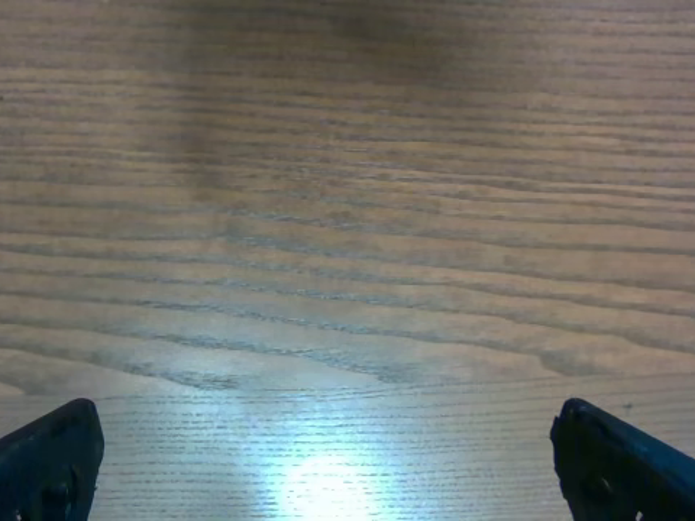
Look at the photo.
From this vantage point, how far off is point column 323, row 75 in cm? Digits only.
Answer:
20.2
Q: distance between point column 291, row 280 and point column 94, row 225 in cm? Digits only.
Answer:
8.9
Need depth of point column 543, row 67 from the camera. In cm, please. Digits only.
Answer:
21.5
